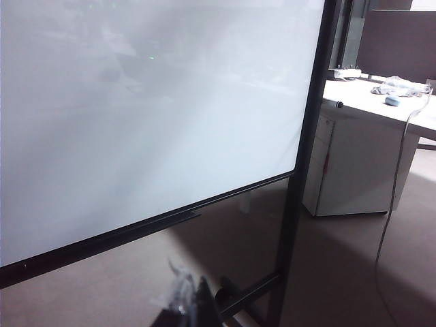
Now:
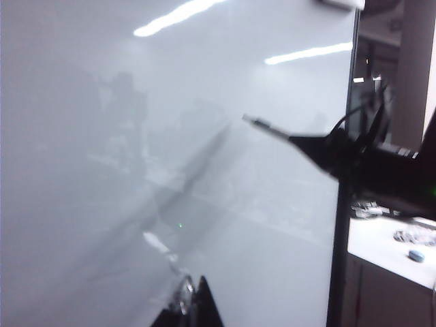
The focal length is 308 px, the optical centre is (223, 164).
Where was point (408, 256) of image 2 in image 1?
[384, 103]
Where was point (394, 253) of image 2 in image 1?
[371, 101]
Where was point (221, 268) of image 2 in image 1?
[187, 38]
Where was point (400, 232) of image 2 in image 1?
[378, 88]
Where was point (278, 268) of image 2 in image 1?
[255, 59]
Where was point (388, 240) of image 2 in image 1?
[366, 94]
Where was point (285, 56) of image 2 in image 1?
out of view
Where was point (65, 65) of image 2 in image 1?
out of view
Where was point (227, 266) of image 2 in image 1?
[194, 38]
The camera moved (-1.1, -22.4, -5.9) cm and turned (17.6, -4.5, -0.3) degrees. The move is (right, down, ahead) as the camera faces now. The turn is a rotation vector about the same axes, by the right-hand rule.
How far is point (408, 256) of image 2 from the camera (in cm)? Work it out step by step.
In image 1: (384, 103)
Lens distortion: small
Without the rotation = (384, 103) rotated by (-17.6, 4.5, 0.3) degrees = (414, 199)
Shift in y = 199 - 256 = -57 px
Pixels from centre = 199 - 164 = 35 px
Depth = (focal length * move down - pixels from centre * move ahead) / shift = (308 * (-22.4) - 35 * (-5.9)) / (-57) = (-6899.2 - (-206.5)) / (-57) = -6692.7 / (-57) = 117.4 cm
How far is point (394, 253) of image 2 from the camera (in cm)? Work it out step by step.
In image 1: (371, 101)
Lens distortion: small
Without the rotation = (371, 101) rotated by (-17.6, 4.5, 0.3) degrees = (400, 197)
Shift in y = 197 - 253 = -56 px
Pixels from centre = 197 - 164 = 33 px
Depth = (focal length * move down - pixels from centre * move ahead) / shift = (308 * (-22.4) - 33 * (-5.9)) / (-56) = (-6899.2 - (-194.7)) / (-56) = -6704.5 / (-56) = 119.7 cm
